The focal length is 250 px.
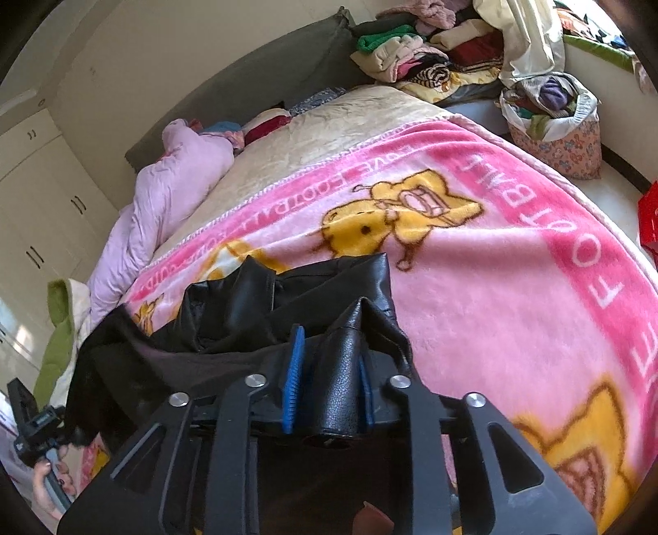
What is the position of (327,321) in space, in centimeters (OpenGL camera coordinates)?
(0.0, -4.1, -20.1)

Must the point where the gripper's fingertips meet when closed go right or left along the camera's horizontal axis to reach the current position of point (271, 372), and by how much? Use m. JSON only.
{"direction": "left", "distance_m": 0.022}

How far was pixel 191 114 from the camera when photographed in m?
1.431

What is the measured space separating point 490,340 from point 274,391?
0.542ft

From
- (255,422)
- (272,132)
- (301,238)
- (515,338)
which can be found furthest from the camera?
(272,132)

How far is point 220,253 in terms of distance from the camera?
1.482 feet

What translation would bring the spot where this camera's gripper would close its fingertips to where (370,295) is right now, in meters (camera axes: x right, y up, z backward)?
(0.033, 0.016, -0.068)

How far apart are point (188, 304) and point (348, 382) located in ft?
1.056

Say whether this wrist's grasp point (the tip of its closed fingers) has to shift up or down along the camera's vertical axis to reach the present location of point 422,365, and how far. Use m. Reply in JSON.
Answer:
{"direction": "down", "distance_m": 0.037}

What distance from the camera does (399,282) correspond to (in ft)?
0.779

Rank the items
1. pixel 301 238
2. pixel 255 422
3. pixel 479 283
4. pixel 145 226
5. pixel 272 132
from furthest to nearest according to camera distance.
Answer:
1. pixel 272 132
2. pixel 145 226
3. pixel 301 238
4. pixel 479 283
5. pixel 255 422

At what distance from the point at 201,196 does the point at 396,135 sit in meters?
0.779

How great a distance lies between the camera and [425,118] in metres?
0.493

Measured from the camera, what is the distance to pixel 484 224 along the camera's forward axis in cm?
22.6

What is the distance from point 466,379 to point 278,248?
0.288 metres

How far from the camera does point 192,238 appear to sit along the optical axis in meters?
0.611

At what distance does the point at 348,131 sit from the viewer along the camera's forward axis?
68.9 centimetres

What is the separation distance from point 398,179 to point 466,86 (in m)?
1.102

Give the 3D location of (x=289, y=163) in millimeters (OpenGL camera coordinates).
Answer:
(-113, 318, -706)

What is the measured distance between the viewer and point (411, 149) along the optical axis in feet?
1.347

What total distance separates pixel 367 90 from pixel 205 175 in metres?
0.884

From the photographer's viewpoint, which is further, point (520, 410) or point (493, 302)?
point (493, 302)

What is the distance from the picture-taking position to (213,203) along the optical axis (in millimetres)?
804

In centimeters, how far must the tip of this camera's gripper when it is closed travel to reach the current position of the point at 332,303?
8.0

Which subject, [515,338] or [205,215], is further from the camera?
[205,215]

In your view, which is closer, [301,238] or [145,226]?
[301,238]

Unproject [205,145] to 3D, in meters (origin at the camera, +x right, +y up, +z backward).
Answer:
(-0.526, 0.536, -0.907)
